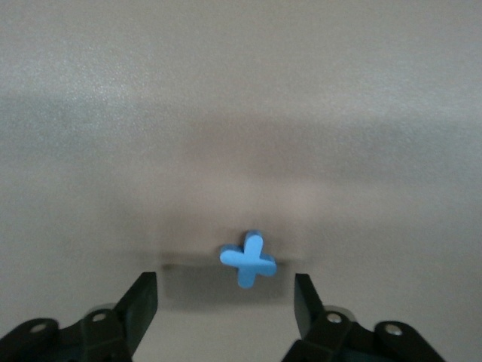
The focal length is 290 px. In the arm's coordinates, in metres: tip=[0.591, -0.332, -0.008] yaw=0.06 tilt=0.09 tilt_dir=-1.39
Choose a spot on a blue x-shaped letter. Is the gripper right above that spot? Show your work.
Blue x-shaped letter: at (248, 259)
Spot straight below the gripper: (225, 294)
Offset right in the picture ~ 0.014 m
Offset up in the picture ~ 0.025 m
Picture right, in the arm's axes = (cos(yaw), sin(yaw)) = (cos(0.06), sin(0.06)) = (0.998, 0.060)
Picture up, in the arm's axes = (-sin(yaw), cos(yaw)) = (-0.060, 0.998)
Move = offset right * picture right + offset up * picture up = 0.014 * (0.998, 0.060) + 0.025 * (-0.060, 0.998) = (0.012, 0.026) m
Goal = tip + move = (0.591, -0.332) + (0.012, 0.026) = (0.603, -0.306) m
Length of the move = sqrt(0.012**2 + 0.026**2) = 0.029 m
Lined up (within 0.02 m)? 0.029 >= 0.02, so no
